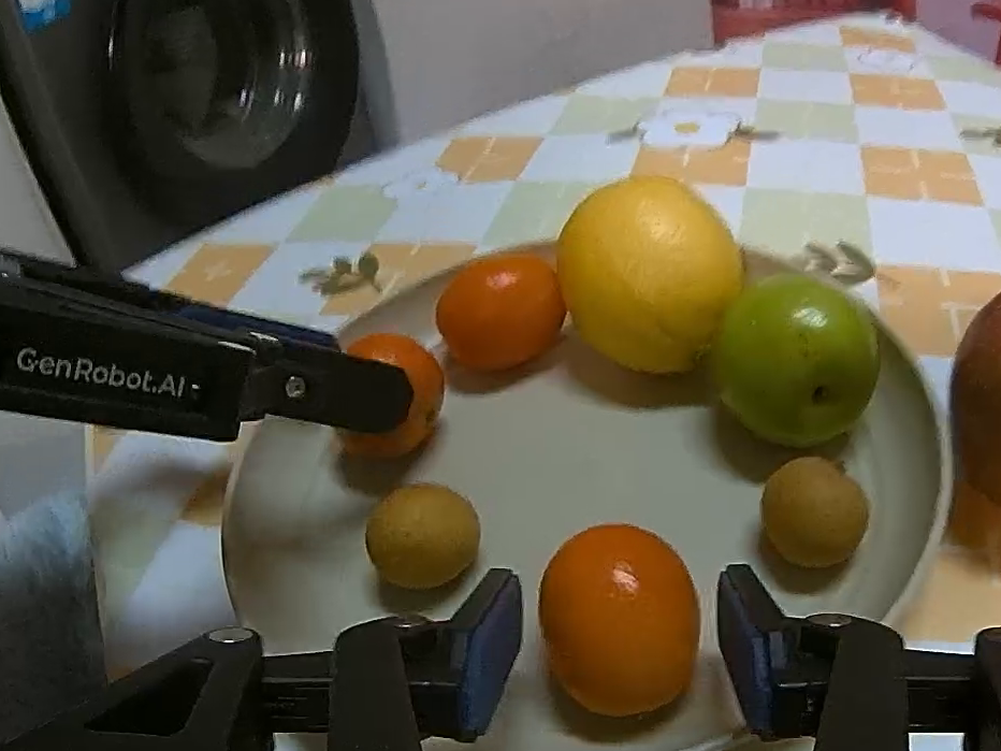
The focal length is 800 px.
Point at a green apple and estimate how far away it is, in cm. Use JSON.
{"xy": [799, 361], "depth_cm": 20.4}
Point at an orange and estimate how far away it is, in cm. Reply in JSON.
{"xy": [620, 619], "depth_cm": 13.3}
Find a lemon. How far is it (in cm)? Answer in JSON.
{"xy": [652, 275], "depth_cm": 23.0}
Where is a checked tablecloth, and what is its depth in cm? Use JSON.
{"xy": [926, 184], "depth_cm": 34.4}
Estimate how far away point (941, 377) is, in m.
0.249
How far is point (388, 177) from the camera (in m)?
0.406
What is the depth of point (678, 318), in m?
0.231
